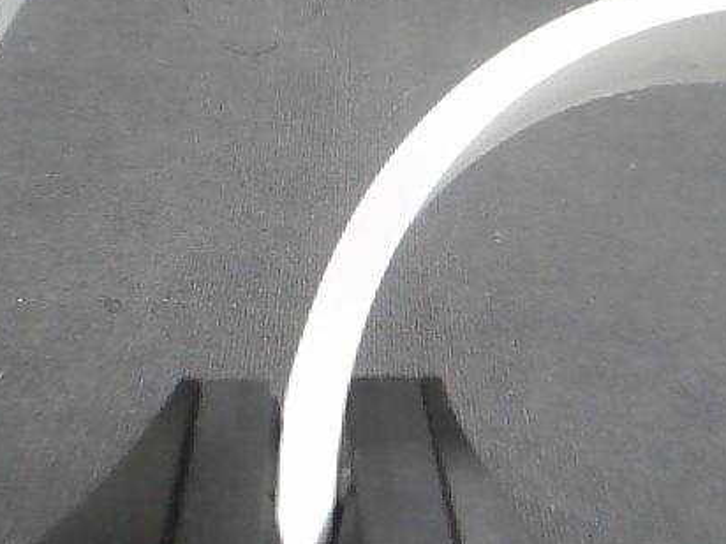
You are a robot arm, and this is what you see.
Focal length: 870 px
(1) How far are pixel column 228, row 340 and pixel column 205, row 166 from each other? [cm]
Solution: approx. 13.0 cm
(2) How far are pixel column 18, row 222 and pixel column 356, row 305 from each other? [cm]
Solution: approx. 38.7 cm
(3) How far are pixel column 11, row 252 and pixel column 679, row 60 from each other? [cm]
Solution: approx. 37.5 cm
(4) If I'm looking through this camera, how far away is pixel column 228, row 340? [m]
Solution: approx. 0.416 m
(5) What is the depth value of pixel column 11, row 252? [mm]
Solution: approx. 440 mm
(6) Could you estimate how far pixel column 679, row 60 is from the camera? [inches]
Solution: approx. 5.8 in
